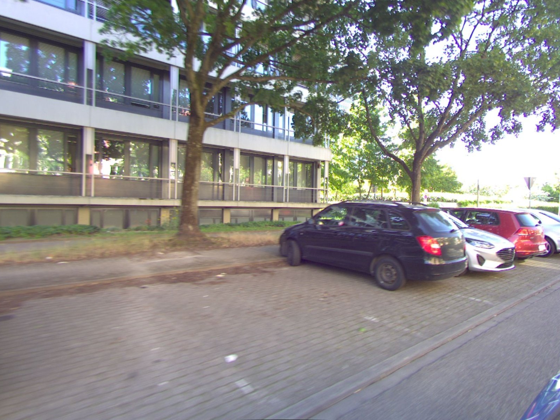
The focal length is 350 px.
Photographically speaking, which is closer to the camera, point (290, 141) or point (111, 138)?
point (111, 138)

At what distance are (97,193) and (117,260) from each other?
1073 cm

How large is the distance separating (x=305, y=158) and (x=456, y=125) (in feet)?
31.9

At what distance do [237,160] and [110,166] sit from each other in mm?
6986

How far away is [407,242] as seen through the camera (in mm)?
5782

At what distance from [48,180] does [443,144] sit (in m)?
17.9

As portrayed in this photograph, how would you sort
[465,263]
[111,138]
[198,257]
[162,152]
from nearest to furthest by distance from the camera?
1. [465,263]
2. [198,257]
3. [111,138]
4. [162,152]

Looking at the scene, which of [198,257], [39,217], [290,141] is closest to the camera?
[198,257]

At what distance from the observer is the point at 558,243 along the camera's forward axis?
10.5 meters

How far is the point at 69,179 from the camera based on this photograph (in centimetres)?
1562

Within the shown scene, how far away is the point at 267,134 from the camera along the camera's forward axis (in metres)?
22.6

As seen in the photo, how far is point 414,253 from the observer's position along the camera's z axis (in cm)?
573

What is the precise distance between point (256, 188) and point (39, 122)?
11.6 m

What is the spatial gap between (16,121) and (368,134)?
54.4 feet

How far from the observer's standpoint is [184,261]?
7.24 meters

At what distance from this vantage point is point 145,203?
1643 cm

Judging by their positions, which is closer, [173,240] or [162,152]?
[173,240]

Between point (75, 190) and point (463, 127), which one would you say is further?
point (463, 127)

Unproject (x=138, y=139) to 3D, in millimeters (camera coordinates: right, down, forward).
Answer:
(-7065, -3426, 17474)

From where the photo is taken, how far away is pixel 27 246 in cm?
869

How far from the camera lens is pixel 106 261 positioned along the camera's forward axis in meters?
7.02

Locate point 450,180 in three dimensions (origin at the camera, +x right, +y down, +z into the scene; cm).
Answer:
(2714, -444, 5476)

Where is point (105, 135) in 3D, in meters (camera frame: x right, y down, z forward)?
(-8.23, -3.38, 16.51)
